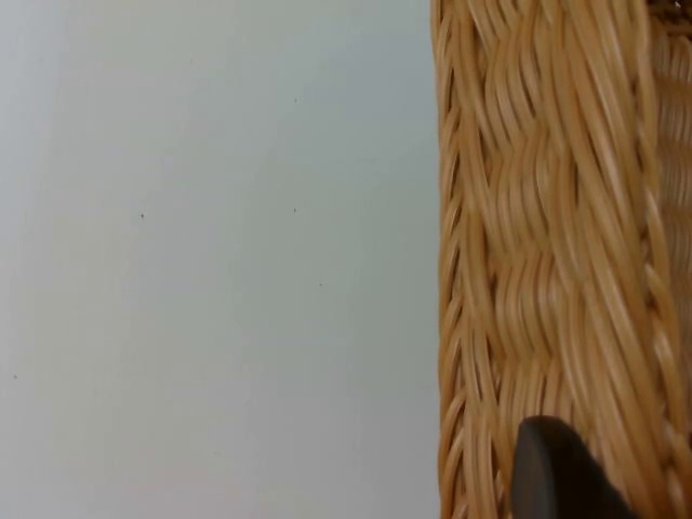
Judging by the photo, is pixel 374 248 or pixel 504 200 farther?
pixel 374 248

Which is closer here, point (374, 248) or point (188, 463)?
point (188, 463)

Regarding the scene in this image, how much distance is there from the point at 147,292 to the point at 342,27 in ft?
0.490

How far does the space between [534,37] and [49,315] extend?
0.584 feet

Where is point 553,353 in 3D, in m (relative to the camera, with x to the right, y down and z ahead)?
(0.036, 0.015, 0.119)

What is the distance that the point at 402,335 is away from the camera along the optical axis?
0.944 ft

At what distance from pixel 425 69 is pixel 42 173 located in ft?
0.582

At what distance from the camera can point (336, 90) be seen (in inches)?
11.60

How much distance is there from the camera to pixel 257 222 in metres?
0.267

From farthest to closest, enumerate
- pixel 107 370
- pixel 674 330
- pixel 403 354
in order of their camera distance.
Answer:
pixel 403 354 > pixel 107 370 > pixel 674 330

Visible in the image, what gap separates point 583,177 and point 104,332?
0.576ft

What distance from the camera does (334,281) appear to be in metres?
0.278

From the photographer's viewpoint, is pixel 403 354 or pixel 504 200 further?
pixel 403 354

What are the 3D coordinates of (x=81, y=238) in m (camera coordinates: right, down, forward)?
(-0.095, -0.012, 0.236)

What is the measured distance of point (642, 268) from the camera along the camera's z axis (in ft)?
0.370

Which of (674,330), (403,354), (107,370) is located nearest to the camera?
(674,330)

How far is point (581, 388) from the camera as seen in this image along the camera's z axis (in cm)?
11.2

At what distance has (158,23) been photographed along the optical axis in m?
0.263

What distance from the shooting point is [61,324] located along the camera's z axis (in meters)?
0.228

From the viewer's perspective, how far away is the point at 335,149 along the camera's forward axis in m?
0.289

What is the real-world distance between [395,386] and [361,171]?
0.312ft

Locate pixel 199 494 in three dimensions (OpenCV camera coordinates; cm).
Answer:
(-5.4, 8.0, 23.9)

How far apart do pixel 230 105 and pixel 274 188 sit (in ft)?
0.123
